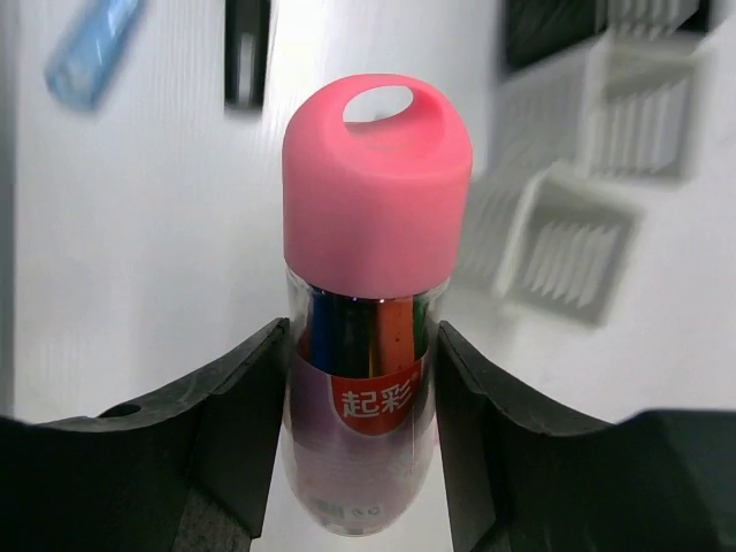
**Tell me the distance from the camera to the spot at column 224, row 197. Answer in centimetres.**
30.5

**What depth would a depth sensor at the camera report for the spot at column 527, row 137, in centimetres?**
30.3

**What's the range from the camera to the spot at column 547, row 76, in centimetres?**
28.4

